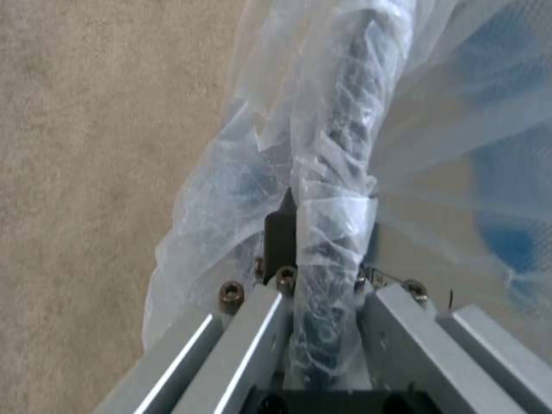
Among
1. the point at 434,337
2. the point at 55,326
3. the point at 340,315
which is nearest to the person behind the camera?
the point at 434,337

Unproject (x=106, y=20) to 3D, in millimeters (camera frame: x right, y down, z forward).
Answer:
(-268, -222, 435)

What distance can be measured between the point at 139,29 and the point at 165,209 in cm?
22.6

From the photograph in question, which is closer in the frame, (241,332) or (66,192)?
(241,332)

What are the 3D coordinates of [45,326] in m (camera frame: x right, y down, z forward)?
(-0.309, 0.120, 0.367)

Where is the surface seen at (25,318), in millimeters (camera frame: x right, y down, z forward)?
(-331, 110, 361)

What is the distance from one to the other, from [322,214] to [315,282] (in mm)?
19

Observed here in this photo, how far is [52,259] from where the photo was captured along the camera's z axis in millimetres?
378

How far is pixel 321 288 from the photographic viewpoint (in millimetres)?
98

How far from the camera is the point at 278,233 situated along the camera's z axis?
125 millimetres

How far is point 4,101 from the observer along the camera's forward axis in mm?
382

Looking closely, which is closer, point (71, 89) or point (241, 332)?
point (241, 332)

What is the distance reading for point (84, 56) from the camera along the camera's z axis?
0.420 meters

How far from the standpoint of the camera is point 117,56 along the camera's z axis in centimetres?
43.4

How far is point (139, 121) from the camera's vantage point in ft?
1.420

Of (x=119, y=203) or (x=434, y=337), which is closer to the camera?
(x=434, y=337)

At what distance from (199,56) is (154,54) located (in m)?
0.071

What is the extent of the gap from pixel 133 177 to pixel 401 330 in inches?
16.98

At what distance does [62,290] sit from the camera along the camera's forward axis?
37.8 cm

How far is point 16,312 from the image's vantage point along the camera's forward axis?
0.359 metres

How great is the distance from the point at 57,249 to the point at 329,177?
0.429m

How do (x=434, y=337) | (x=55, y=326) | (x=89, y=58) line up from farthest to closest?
(x=89, y=58)
(x=55, y=326)
(x=434, y=337)
